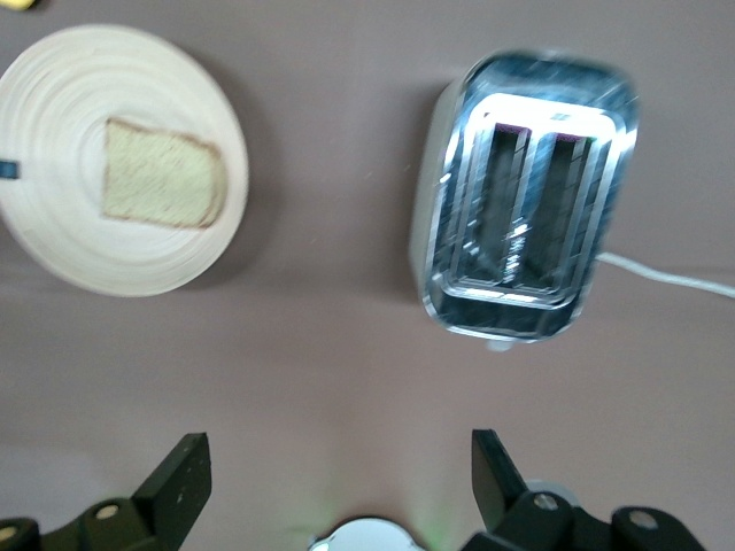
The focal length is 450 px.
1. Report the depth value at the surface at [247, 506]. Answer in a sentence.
The depth is 69.6 cm.
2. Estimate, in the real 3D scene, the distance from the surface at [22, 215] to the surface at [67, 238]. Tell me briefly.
Best guess: 5.9 cm.
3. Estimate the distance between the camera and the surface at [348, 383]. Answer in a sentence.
It's about 63.2 cm away.
